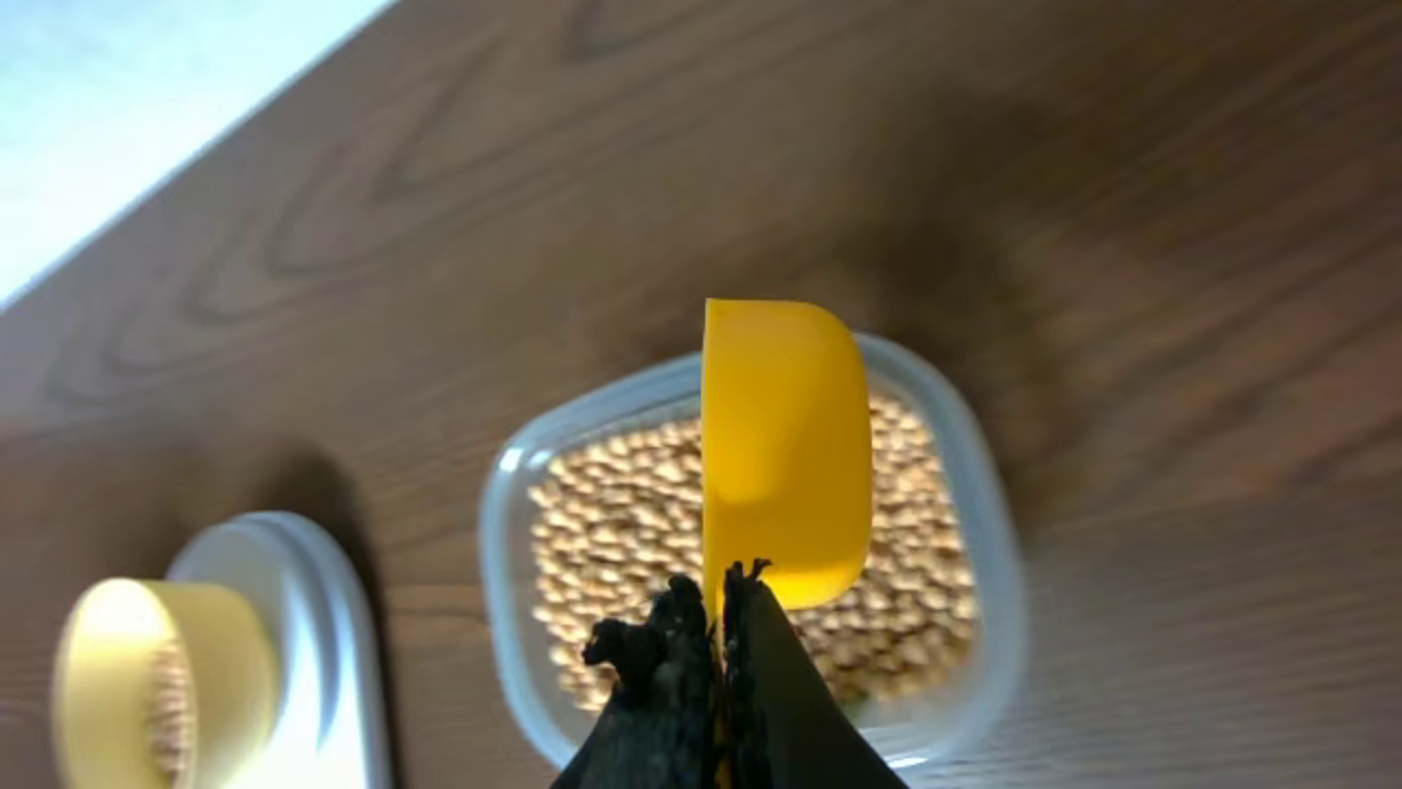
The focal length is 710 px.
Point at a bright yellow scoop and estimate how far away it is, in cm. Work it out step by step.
Position in the image: (785, 428)
Edges: (704, 459), (871, 457)
Apparent size = √((871 - 704)² + (459 - 457)²) = 167 px
True size ≈ 2.9 cm
Distance = focal length · true size / apparent size = 710 · 2.9 / 167 = 12.3 cm
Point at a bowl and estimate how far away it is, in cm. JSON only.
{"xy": [923, 726], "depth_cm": 17.5}
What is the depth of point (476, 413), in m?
0.34
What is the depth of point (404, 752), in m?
0.35
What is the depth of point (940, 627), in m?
0.20
